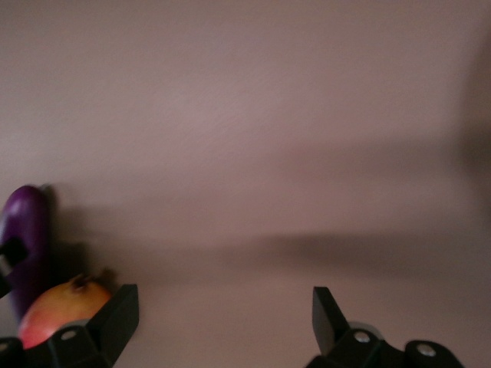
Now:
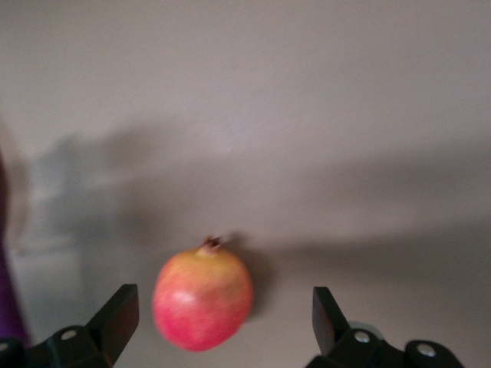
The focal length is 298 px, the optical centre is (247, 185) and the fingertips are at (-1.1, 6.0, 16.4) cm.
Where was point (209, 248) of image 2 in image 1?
[74, 289]
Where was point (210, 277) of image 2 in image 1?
[66, 315]
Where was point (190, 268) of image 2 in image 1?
[51, 307]
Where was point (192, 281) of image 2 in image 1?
[49, 319]
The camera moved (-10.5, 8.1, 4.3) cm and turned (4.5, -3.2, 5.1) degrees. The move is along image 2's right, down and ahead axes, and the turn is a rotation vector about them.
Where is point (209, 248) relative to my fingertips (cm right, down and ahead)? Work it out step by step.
In image 1: (74, 289)
Lens distortion: small
Without the rotation = (74, 289) rotated by (-4.5, 3.2, -5.1) degrees = (101, 327)
Parallax in x = 101 - 209 = -108 px
Pixels from centre = 101 - 247 = -146 px
Depth = (focal length * move right - pixels from centre * move ahead) / parallax = (298 * (-10.5) - (-146) * 4.3) / (-108) = (-3129 - (-627.8)) / (-108) = -2501.2 / (-108) = 23.2 cm
Right of the camera = (x - centre x) * depth / focal length = (209 - 247) * 23.2 / 298 = -3.0 cm
Down from the camera = (y - centre y) * depth / focal length = (248 - 185) * 23.2 / 298 = 4.9 cm
Offset = (right, down, depth) - fingertips = (-3.0, 4.9, 23.2) - (-1.1, 6.0, 16.4) = (-1.9, -1.1, 6.8) cm
Between the fingers? no
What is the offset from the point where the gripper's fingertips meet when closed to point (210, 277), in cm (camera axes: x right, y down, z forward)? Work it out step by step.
In image 1: (66, 315)
Lens distortion: small
Without the rotation = (66, 315) rotated by (-4.5, 3.2, -5.1) degrees = (95, 355)
Parallax in x = 95 - 210 = -115 px
Pixels from centre = 95 - 247 = -152 px
Depth = (focal length * move right - pixels from centre * move ahead) / parallax = (298 * (-10.5) - (-152) * 4.3) / (-115) = (-3129 - (-653.6)) / (-115) = -2475.4 / (-115) = 21.5 cm
Right of the camera = (x - centre x) * depth / focal length = (210 - 247) * 21.5 / 298 = -2.7 cm
Down from the camera = (y - centre y) * depth / focal length = (277 - 185) * 21.5 / 298 = 6.6 cm
Offset = (right, down, depth) - fingertips = (-2.7, 6.6, 21.5) - (-1.1, 6.0, 16.4) = (-1.6, 0.6, 5.1) cm
Between the fingers? no
